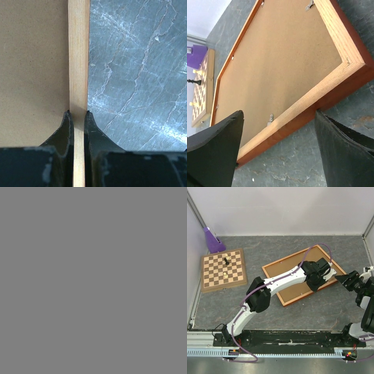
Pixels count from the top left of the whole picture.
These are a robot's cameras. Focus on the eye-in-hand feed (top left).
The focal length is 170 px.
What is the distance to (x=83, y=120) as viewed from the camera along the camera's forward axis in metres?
0.12

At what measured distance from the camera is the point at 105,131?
0.24m

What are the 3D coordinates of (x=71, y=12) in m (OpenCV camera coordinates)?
(-0.015, -0.052, 0.107)

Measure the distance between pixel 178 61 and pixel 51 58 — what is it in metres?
0.15

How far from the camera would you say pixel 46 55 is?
149 mm

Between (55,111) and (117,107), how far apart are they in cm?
9.0

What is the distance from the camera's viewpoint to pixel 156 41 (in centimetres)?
19.8

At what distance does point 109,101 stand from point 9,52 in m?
0.13

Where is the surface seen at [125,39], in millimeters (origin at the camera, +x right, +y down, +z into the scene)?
(36, -61, 191)

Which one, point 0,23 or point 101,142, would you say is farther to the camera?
point 0,23

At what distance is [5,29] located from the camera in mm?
132

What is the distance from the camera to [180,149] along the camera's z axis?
277 mm

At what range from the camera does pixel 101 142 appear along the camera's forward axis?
83 millimetres

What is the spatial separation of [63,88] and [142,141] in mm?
158

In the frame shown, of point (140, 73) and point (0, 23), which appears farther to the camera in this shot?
point (140, 73)

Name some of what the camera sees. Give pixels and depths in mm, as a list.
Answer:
- rail [78,58]: 119 mm

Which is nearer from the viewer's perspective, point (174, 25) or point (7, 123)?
point (7, 123)

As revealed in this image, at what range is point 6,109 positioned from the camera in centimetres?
16.1
